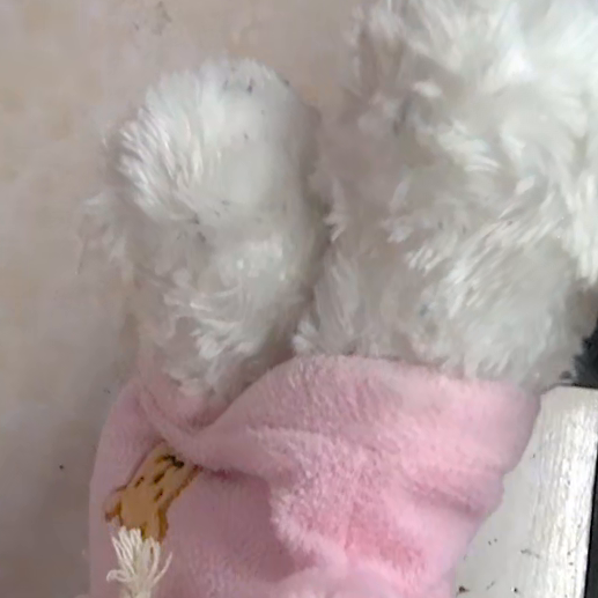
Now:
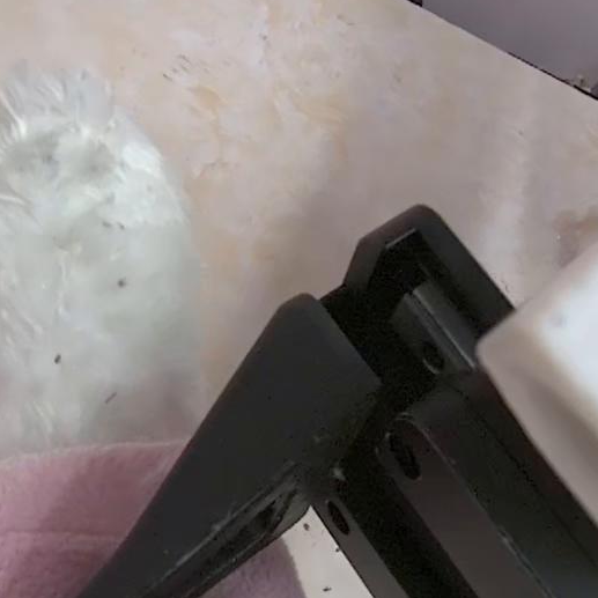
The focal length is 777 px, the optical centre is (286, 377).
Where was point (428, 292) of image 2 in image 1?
moved
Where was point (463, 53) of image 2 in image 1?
out of view
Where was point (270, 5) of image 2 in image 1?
out of view
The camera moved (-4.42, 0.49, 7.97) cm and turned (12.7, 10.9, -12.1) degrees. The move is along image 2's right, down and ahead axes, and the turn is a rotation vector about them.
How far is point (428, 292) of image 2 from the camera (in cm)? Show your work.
In image 1: it moved, so can't triangulate
Depth ≈ 13.2 cm
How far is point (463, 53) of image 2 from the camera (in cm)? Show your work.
In image 1: out of view, so can't triangulate
Depth ≈ 56.7 cm
